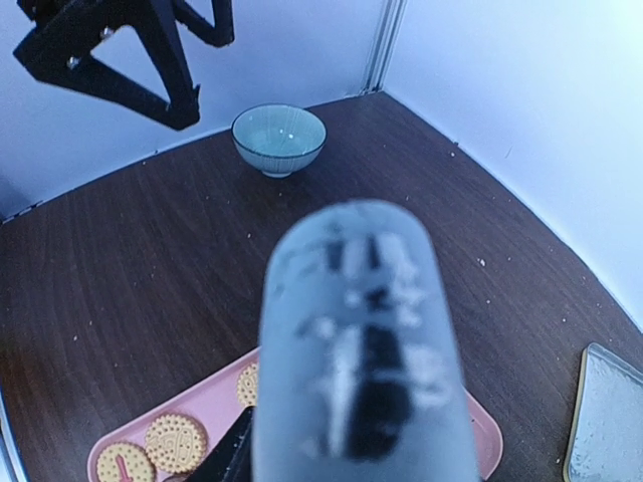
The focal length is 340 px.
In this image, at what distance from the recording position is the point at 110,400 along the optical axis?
225mm

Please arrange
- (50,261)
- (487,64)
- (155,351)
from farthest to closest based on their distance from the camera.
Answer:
(487,64), (50,261), (155,351)

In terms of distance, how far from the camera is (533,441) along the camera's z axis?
0.256 m

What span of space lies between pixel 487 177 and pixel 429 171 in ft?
0.366

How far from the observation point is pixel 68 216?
1.066 feet

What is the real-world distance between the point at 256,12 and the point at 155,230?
33.1 cm

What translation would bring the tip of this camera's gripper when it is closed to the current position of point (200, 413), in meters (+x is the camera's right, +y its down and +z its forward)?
(-0.102, 0.085, 0.143)

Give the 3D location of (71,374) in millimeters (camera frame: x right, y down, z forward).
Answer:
(-226, 120, 228)

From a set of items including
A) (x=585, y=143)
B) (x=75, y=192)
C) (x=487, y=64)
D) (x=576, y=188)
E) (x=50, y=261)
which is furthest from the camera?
(x=487, y=64)

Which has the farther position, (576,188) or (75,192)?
(576,188)

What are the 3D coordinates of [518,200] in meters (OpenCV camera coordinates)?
(0.308, -0.061, 0.485)

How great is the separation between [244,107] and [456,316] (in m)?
0.442

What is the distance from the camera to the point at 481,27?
0.433 m

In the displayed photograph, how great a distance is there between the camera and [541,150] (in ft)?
1.470

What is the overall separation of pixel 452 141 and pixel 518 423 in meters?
0.482

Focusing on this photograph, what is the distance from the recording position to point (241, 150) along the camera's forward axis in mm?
360

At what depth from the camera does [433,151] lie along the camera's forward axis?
20.35 inches

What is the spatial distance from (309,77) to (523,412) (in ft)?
1.919

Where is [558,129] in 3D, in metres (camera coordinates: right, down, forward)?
(0.346, -0.163, 0.410)

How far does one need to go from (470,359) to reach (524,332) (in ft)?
0.291

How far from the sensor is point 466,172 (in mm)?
498

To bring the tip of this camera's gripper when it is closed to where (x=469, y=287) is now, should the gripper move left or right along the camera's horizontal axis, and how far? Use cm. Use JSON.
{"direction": "right", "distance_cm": 16.1}

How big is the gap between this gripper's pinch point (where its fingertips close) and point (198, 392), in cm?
19.6

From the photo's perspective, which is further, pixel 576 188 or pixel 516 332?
pixel 576 188

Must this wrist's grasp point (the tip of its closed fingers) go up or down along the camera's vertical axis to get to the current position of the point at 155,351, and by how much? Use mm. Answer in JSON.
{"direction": "down", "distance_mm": 44}

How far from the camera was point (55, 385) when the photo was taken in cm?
21.7

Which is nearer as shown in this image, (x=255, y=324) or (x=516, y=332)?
(x=255, y=324)
